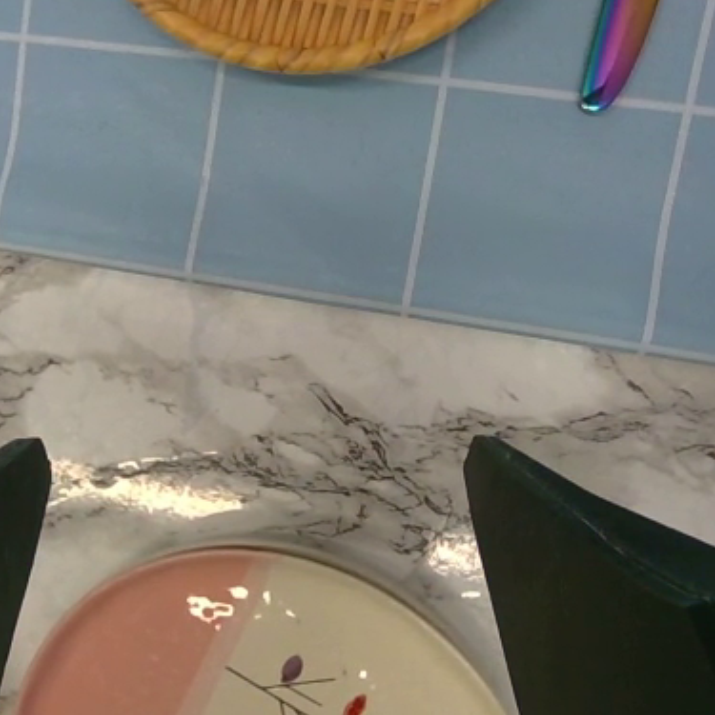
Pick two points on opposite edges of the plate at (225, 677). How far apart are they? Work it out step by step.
Actual size ~ 17.7 cm
Opposite edges: (27, 678), (479, 678)
Apparent size = 479 - 27 = 452 px
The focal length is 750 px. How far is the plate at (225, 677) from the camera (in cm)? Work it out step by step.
Distance = focal length * actual size / apparent size = 750 * 17.7 / 452 = 29.4 cm
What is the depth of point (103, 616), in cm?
29.4
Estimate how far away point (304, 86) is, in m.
0.274
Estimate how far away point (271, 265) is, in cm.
28.1
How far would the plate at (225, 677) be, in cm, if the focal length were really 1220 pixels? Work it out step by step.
Distance = focal length * actual size / apparent size = 1220 * 17.7 / 452 = 47.8 cm
